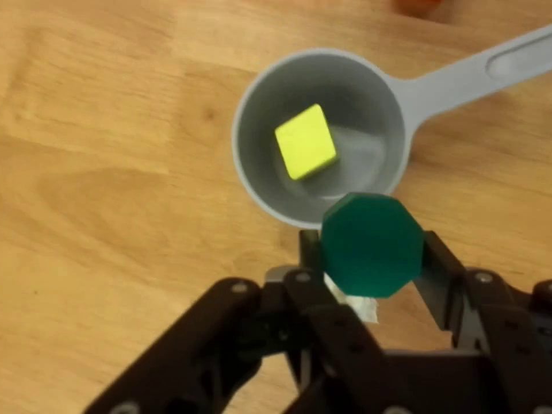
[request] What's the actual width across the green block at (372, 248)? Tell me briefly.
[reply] 4 centimetres
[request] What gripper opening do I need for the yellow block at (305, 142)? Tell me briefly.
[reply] I'd say 3 centimetres.
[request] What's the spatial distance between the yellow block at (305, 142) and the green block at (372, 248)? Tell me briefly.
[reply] Best guess: 9 centimetres.
